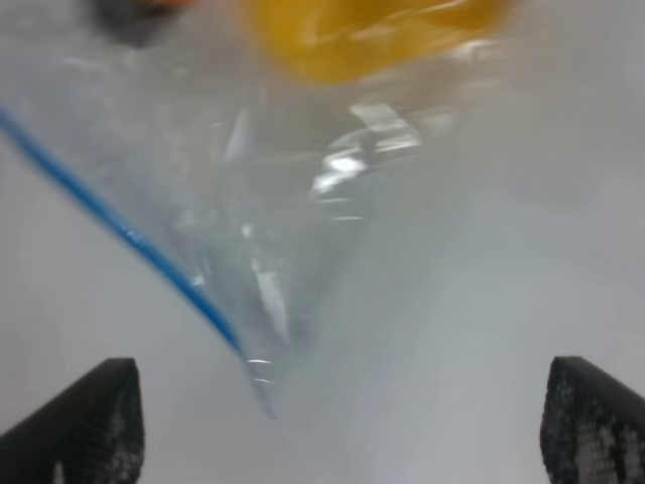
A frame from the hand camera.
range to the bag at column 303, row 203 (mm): 298
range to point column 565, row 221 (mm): 230
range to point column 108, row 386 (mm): 103
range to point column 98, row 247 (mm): 364
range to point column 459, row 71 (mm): 247
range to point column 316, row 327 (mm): 307
